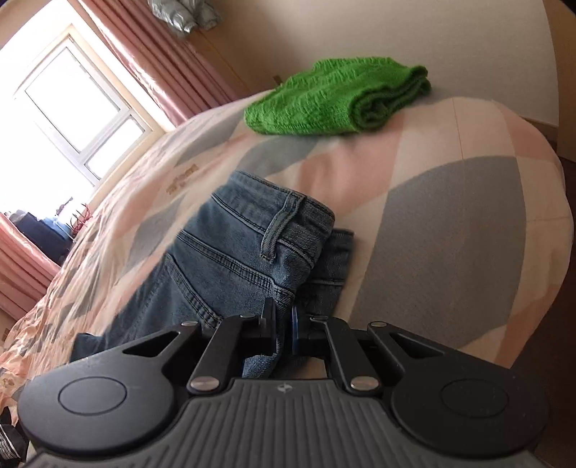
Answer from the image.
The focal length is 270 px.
Operator: Where along the depth axis is the jeans at (252, 245), counting from the camera?
Robot: about 0.187 m
Operator: Estimate the distance from the camera to the folded green knit at (335, 97).
Robot: about 0.275 m
Operator: If you measured from the camera, would the point at (246, 182) or the point at (346, 32) be closer?
Robot: the point at (246, 182)
Operator: How far into the scene is the point at (196, 264), counting from the camera?
Robot: about 0.222 m
Operator: How far does the camera sit from the point at (129, 146)?
Robot: about 2.283 m
Operator: More than 0.8 m between the camera and the point at (72, 128)?
Robot: yes
Operator: Estimate depth: the point at (419, 243).
Robot: about 0.159 m
Operator: Along the viewing direction, how far away is the point at (240, 284)?
Robot: about 0.188 m
